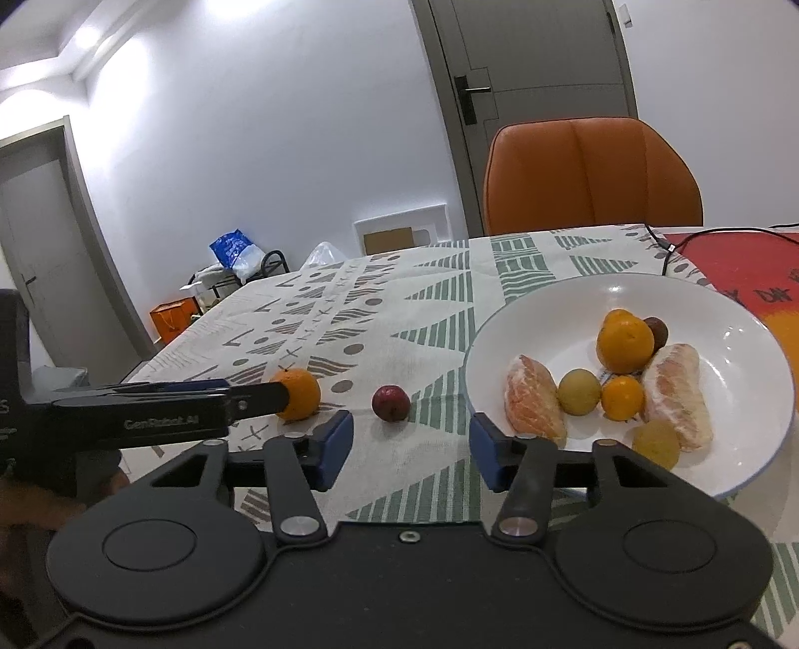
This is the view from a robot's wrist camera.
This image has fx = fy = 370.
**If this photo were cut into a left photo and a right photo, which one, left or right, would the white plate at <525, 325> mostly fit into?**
right

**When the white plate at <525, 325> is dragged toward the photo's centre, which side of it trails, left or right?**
right

